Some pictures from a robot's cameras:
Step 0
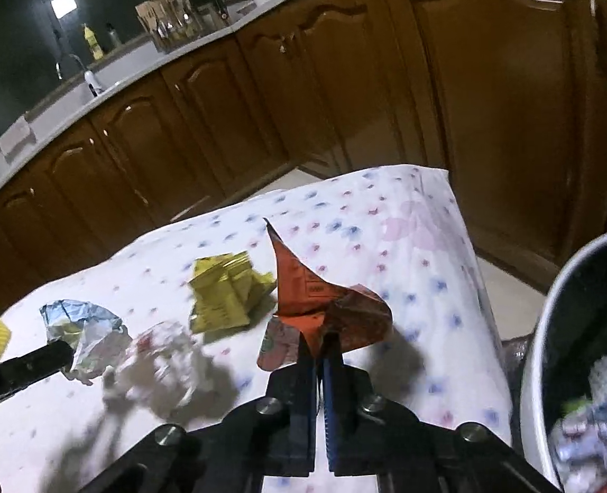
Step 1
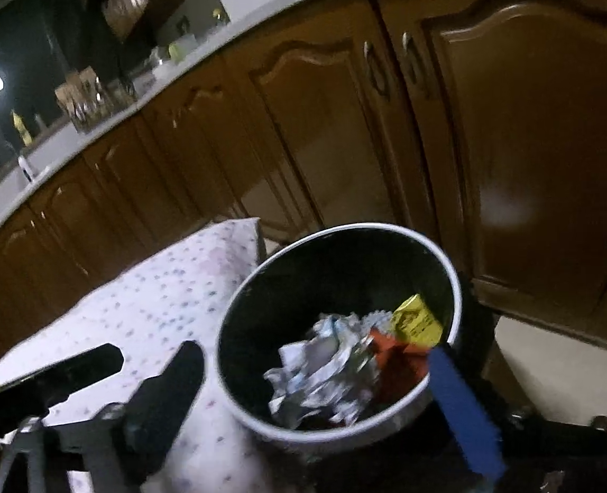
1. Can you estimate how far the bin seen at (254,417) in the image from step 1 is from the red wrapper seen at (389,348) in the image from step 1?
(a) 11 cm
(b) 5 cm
a
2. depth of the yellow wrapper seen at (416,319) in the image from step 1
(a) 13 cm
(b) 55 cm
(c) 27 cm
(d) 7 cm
c
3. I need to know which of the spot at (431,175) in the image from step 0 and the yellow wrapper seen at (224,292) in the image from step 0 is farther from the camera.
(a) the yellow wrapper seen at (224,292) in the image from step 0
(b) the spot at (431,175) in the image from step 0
b
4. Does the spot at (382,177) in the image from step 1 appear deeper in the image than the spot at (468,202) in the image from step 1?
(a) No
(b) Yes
b
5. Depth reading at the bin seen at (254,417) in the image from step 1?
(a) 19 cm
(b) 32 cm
a
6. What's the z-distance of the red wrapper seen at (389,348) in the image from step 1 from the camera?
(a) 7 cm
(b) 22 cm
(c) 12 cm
b
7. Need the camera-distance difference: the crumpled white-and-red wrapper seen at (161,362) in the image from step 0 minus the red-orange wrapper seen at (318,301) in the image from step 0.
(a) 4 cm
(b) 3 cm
a
